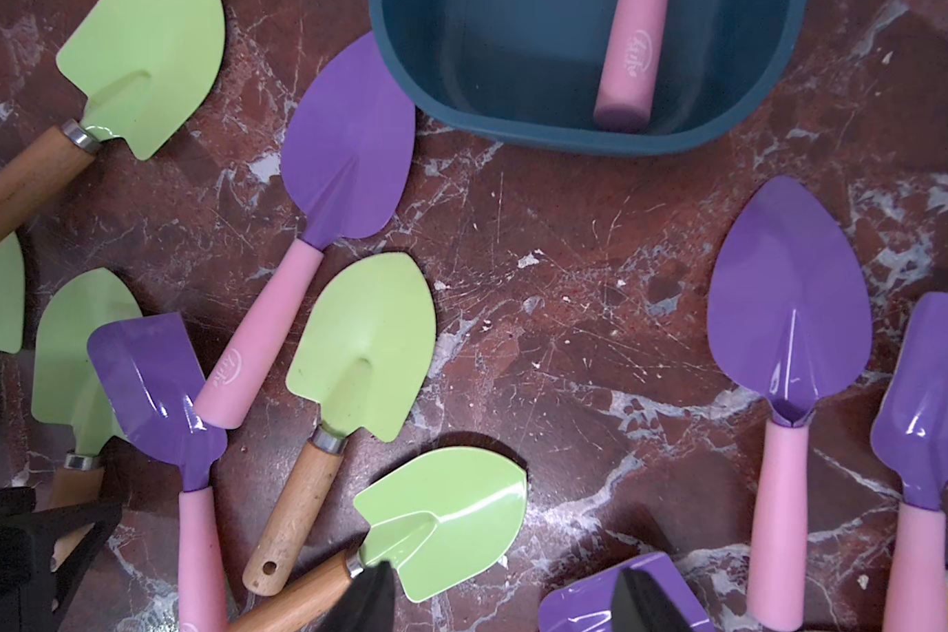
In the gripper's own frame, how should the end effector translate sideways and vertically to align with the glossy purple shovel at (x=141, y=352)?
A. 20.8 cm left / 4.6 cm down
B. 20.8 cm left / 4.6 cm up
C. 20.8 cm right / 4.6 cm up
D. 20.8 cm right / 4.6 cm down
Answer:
A
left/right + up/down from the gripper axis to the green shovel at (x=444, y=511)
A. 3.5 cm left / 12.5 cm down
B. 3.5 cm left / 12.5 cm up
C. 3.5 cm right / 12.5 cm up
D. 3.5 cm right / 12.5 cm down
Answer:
A
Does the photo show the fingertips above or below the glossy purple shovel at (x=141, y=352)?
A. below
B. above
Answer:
A
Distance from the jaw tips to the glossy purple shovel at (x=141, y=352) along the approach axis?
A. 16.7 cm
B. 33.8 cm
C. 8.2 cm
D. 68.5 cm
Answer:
A
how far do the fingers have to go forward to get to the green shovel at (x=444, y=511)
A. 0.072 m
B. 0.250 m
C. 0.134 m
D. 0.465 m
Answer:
C
